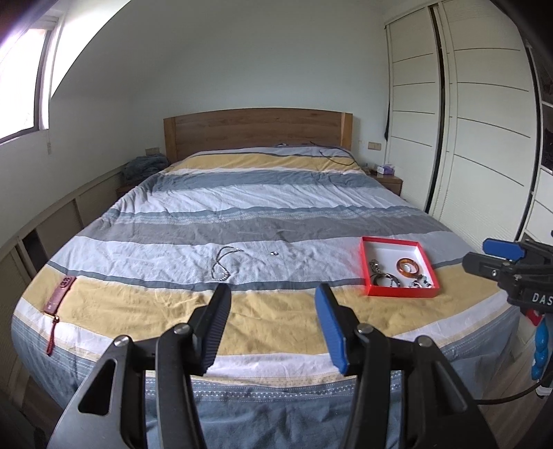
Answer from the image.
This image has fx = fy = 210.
Compare the depth of the spot at 349,124 and the spot at 237,203; which is closer to the camera?
That would be the spot at 237,203.

What depth would a depth sensor at the camera report for the spot at 249,91?
Looks like 1.68 m.

I'd like the distance from the camera to the spot at 103,146.
It's about 1.29 m away.

How far would I have to move to get from the spot at 339,347 to the spot at 237,203 in a straight line?
approx 0.89 m

